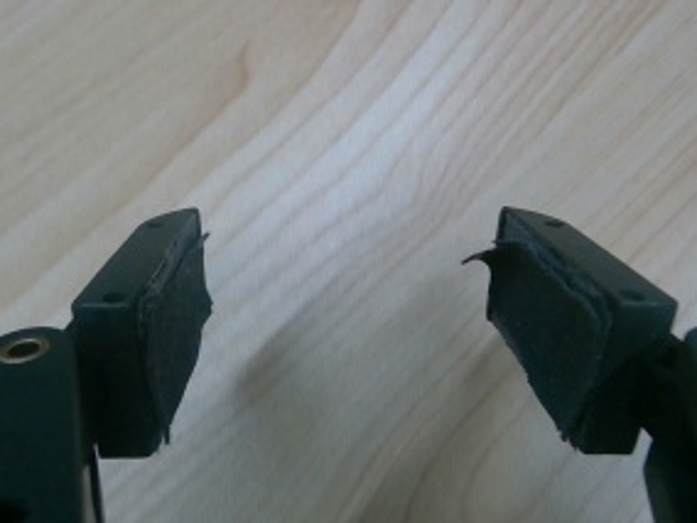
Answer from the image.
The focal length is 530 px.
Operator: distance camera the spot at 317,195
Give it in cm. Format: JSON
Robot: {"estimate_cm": 13.5}
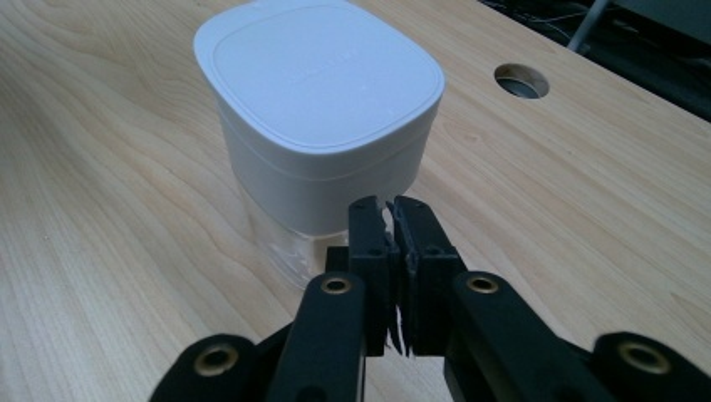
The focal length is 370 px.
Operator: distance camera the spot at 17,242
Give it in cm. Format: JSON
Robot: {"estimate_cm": 19.8}
